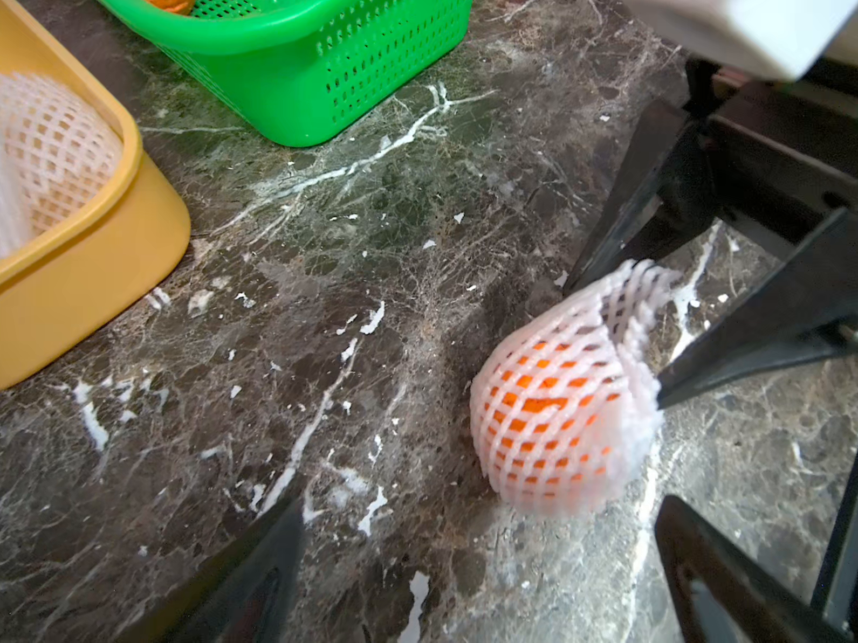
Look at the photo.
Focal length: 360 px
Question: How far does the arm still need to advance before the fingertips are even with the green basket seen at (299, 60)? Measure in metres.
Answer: 0.17 m.

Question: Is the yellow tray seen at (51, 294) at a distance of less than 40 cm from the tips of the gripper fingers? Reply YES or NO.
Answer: YES.

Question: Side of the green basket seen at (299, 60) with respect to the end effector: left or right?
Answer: Left.

